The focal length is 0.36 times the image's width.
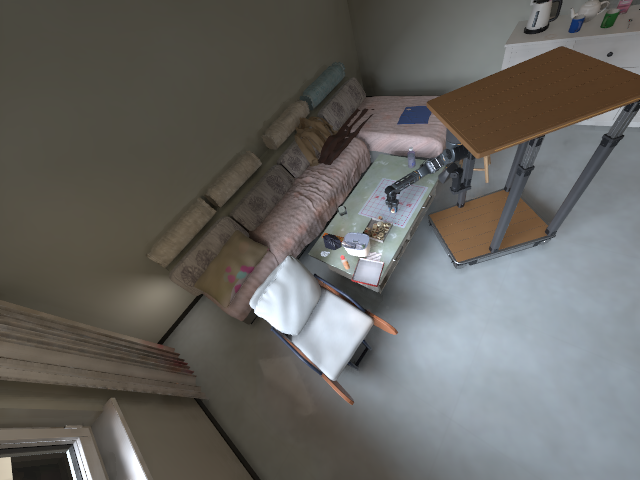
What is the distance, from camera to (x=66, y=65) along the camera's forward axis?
1.577 meters

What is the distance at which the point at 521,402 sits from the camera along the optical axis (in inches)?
60.41

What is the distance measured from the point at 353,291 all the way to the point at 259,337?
0.991 meters

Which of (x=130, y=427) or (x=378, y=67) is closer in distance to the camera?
(x=130, y=427)

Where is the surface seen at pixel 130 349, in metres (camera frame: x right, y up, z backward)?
(-1.465, -0.847, -1.927)

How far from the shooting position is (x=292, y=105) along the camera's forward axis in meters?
2.872

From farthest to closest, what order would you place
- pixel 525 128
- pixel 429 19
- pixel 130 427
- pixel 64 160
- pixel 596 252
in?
pixel 429 19
pixel 596 252
pixel 64 160
pixel 130 427
pixel 525 128

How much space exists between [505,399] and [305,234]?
1.913 metres

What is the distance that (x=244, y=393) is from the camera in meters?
2.116

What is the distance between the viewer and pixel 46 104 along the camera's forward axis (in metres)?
1.565

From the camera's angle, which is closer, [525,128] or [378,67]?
[525,128]

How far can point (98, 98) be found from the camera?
1.734 metres

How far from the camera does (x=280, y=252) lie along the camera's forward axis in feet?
7.622

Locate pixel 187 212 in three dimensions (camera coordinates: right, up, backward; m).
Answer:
(-1.246, 0.259, -2.344)

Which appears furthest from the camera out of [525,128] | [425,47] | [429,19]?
[425,47]

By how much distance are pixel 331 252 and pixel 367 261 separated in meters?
0.324

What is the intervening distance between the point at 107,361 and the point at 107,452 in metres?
0.567

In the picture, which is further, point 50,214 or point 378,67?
point 378,67

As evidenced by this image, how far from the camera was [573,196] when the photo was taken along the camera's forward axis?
5.117 ft

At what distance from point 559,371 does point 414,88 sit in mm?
3601

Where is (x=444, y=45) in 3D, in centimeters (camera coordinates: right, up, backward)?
(148.4, 231.8, -297.1)

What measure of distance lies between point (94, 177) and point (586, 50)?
4056mm

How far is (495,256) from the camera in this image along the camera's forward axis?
198.4 centimetres
